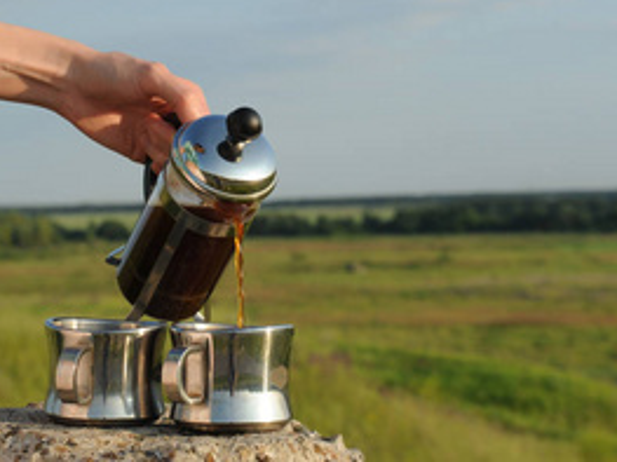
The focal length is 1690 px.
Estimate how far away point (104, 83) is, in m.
1.336
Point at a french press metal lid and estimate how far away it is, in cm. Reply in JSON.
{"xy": [226, 155], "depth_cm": 127.7}
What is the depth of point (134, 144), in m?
1.373
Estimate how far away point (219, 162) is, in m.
1.273
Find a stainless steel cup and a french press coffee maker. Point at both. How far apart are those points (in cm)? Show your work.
Stainless steel cup: pixel (228, 376), depth ~ 125.6 cm
French press coffee maker: pixel (195, 214), depth ~ 131.2 cm
Gap in the image plane ~ 11.9 cm
Depth gap = 131.2 - 125.6 = 5.6 cm
Total distance = sqrt(gap in the image plane**2 + depth gap**2) = sqrt(11.9**2 + 5.6**2) = 13.2 cm
